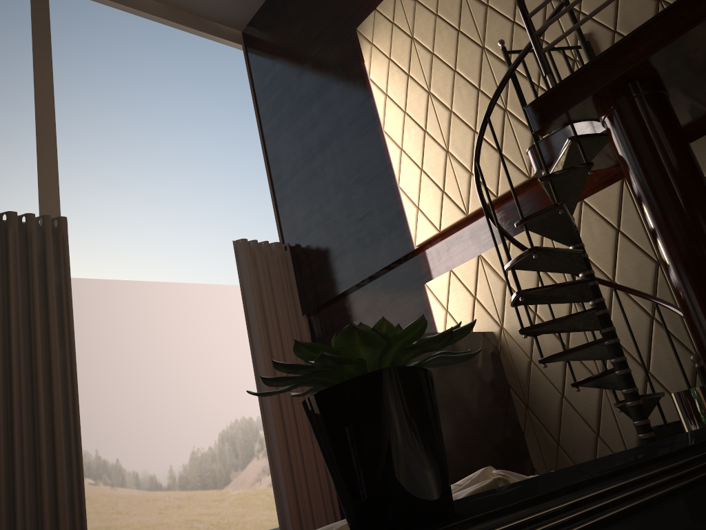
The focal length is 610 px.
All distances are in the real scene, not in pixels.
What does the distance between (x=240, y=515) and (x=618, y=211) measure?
4.41m

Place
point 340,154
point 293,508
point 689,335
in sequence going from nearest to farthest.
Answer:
point 689,335 < point 293,508 < point 340,154

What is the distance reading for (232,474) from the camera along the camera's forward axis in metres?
6.03

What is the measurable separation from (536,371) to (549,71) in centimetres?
208

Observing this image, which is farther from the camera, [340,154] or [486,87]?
[340,154]

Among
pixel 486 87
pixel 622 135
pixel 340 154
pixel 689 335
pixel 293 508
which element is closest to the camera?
pixel 622 135

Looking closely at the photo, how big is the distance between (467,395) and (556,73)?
7.19 feet

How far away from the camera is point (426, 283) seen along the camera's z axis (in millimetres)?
5109

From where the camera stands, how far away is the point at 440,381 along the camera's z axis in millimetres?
3994

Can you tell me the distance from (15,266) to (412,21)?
390 cm

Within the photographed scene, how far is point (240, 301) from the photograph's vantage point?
691cm

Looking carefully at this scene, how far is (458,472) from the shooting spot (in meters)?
3.77

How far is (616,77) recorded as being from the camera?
2.87m

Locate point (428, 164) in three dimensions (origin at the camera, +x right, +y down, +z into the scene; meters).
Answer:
(0.64, -0.85, 5.17)

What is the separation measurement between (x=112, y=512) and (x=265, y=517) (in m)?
1.51

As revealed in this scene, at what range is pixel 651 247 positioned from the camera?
3733mm

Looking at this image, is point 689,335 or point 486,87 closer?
point 689,335

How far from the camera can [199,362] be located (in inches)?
248

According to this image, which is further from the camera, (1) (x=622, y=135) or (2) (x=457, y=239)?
(2) (x=457, y=239)

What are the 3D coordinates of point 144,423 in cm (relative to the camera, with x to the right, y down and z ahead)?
(-194, 147, 569)

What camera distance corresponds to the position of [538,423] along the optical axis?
13.9 ft

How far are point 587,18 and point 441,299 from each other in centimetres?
248

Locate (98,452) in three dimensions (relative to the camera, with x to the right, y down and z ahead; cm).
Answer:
(-222, 164, 535)
